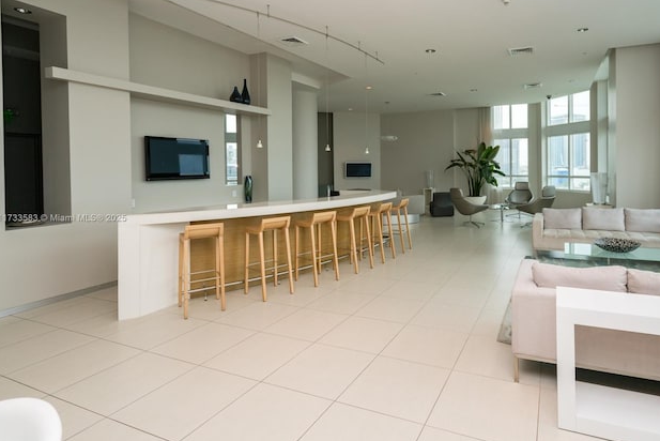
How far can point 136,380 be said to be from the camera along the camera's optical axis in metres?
2.88

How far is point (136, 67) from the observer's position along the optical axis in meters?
5.75

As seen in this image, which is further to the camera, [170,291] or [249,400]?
[170,291]

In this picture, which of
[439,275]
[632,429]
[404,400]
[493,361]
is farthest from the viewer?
[439,275]

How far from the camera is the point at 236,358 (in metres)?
3.21

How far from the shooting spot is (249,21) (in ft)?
18.8

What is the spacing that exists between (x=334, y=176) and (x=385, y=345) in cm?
1163

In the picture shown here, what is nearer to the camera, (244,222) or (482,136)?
(244,222)

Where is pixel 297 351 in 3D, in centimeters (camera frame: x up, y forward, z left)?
(-99, 331, 24)

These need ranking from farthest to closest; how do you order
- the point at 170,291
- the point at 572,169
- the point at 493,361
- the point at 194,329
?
the point at 572,169
the point at 170,291
the point at 194,329
the point at 493,361

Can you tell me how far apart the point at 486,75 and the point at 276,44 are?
16.0 ft

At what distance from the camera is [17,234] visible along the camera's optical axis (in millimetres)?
4285

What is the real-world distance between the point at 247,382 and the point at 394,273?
3.39m

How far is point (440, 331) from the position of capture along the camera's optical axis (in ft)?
12.2

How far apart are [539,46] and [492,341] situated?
5688 mm

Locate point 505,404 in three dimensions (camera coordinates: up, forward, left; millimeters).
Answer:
(-1067, 2530, -1021)

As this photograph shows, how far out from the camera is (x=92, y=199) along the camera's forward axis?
4.93 metres

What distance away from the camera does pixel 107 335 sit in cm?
370

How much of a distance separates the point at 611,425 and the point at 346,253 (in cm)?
454

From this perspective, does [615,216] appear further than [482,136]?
No

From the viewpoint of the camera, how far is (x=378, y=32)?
626 centimetres

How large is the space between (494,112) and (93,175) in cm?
1281

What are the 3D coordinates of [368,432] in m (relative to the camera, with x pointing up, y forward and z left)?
(-1.10, 2.26, -0.20)
